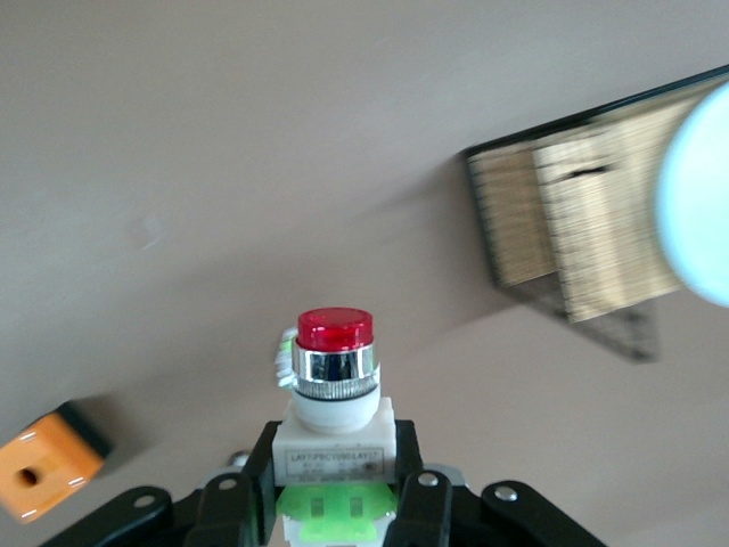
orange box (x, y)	[43, 462]
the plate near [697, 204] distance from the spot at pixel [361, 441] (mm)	345
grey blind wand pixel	not found
